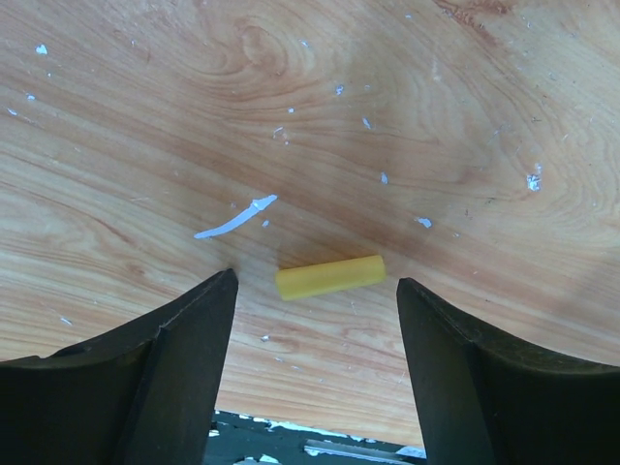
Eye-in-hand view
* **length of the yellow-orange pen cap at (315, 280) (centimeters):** 4.3
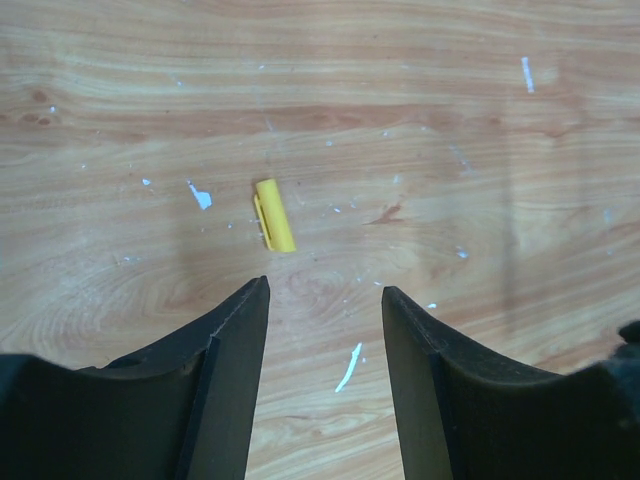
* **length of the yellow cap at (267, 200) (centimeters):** 4.0
